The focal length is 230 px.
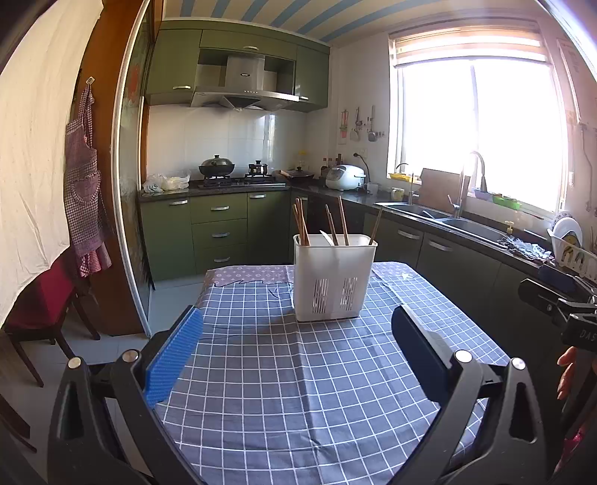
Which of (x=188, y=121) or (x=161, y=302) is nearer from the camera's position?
(x=161, y=302)

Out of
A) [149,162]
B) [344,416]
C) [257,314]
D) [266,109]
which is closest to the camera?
[344,416]

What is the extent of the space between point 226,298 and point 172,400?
0.277 metres

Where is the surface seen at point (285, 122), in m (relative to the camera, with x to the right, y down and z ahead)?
(-0.120, -1.362, 2.303)

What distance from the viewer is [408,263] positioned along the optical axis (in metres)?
1.050

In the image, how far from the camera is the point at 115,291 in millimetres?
1012

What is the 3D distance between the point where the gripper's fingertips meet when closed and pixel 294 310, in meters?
0.347

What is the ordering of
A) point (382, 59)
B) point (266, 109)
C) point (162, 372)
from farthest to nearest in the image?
1. point (266, 109)
2. point (382, 59)
3. point (162, 372)

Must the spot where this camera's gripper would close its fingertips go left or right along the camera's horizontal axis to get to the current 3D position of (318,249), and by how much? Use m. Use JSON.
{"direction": "right", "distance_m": 0.035}

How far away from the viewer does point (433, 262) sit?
91.5cm

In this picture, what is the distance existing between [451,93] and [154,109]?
251.9 centimetres

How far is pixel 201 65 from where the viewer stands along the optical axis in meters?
1.601

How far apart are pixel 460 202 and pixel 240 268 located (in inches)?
49.77

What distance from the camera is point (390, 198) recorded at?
1581 millimetres

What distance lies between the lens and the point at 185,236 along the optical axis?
1.665 meters

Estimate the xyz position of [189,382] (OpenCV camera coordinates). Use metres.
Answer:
(-0.156, 0.201, 0.265)

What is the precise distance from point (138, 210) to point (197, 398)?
5.653ft

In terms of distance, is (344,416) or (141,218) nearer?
(344,416)

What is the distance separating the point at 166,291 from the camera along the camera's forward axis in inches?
65.66

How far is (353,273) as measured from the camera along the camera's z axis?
0.399m

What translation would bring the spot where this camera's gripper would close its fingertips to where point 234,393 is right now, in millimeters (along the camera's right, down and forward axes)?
(-86, 171, 131)

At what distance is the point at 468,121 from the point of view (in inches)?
42.72

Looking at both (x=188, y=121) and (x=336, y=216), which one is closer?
(x=336, y=216)

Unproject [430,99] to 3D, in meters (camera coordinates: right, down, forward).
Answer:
(1.037, -1.121, 1.284)

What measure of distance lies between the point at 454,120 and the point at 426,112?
0.857 feet

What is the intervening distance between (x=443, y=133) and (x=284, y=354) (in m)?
1.758

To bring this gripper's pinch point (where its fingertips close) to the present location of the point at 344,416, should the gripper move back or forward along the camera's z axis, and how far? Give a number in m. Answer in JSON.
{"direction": "forward", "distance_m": 0.103}
